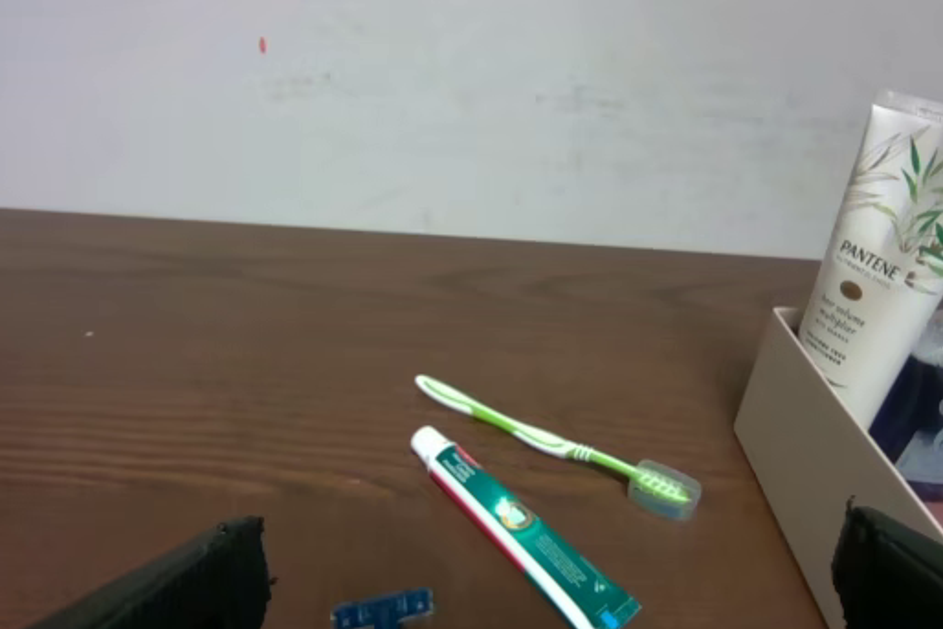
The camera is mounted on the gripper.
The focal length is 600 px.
In the left-right direction, the toothbrush at x=554, y=441 is displaced from the claw by 1.0 cm to the right.
The distance from the fingertips to the razor at x=384, y=620 is 19.5 cm.
Along where the gripper points, the separation between its tips and the toothbrush at x=554, y=441 is 21.6 cm.
